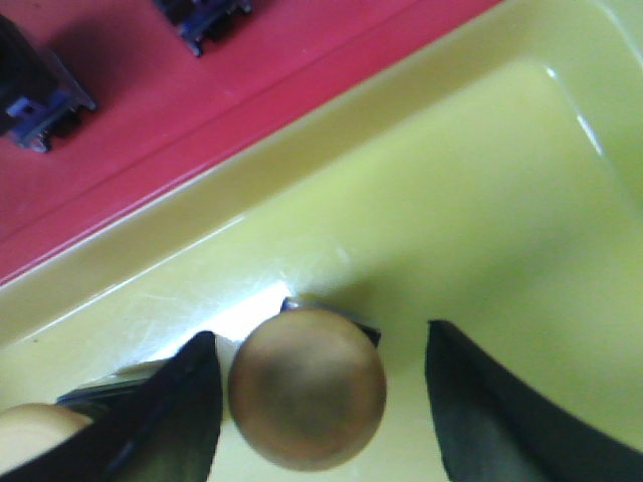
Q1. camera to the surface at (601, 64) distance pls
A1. 18.5 centimetres

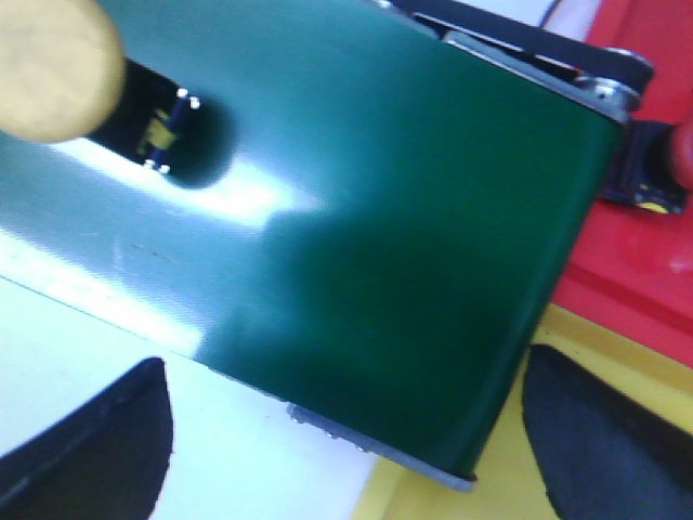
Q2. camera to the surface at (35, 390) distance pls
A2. 26.9 centimetres

